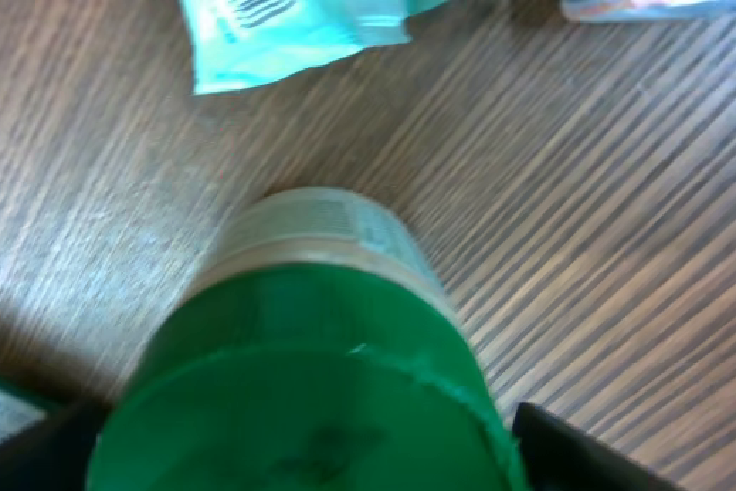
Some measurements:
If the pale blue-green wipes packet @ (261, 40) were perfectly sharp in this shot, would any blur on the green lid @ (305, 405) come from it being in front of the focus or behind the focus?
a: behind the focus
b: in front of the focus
b
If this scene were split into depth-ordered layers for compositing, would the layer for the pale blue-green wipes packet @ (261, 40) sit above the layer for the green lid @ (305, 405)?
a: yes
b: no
b
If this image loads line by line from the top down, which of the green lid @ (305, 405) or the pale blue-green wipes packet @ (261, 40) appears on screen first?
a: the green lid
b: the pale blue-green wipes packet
b
